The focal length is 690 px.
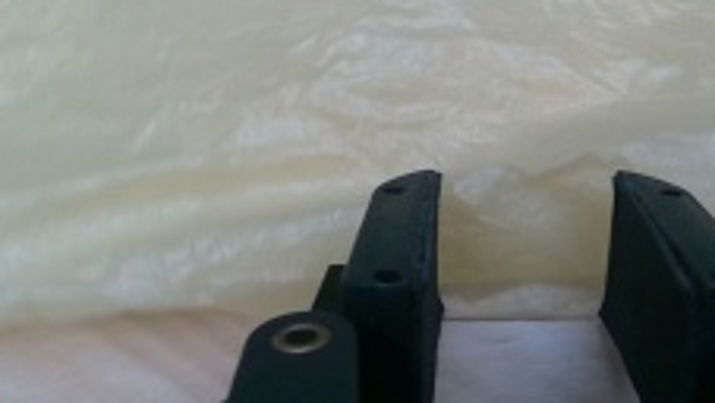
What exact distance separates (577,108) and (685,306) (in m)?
0.067

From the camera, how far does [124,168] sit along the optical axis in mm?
133

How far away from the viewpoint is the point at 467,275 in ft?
0.321

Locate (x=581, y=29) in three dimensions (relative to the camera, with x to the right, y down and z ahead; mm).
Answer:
(47, -36, 137)

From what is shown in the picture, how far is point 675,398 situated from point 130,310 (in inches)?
3.47

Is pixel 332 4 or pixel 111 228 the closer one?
pixel 111 228

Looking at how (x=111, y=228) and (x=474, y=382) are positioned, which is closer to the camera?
(x=474, y=382)

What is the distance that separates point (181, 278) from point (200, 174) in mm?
20

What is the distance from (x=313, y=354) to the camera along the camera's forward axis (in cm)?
6.7

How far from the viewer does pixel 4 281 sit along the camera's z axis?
12.6 cm

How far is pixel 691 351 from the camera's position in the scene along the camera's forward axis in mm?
67

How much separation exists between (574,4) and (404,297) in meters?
0.095

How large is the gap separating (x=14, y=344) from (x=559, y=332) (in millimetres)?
88

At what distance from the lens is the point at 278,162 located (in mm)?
130

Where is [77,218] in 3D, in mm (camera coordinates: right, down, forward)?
(-48, 3, 130)

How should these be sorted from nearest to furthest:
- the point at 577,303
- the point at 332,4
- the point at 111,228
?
the point at 577,303 < the point at 111,228 < the point at 332,4

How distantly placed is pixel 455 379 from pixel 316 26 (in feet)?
0.261

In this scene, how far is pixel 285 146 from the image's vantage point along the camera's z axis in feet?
0.434

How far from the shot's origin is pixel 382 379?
7.5 cm

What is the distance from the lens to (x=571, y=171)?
10.4cm

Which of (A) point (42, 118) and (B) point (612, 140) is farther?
(A) point (42, 118)

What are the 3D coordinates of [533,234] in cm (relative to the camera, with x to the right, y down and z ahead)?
(2.6, 0.5, 9.9)

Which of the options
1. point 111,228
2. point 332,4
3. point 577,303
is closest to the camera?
point 577,303
